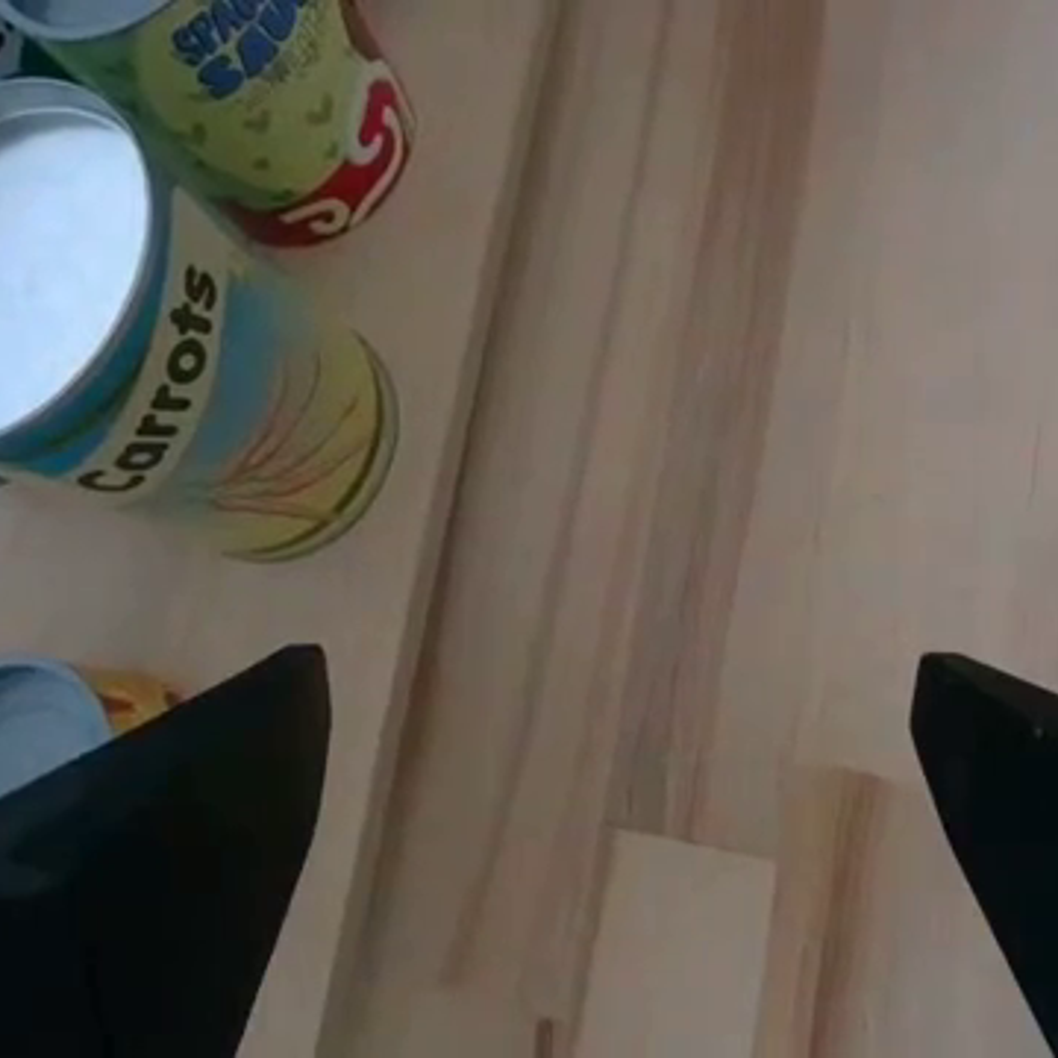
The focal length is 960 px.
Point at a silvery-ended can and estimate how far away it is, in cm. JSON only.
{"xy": [69, 342], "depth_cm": 15.0}
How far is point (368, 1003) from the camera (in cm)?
25.8
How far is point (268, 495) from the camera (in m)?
0.206
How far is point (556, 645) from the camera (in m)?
0.266
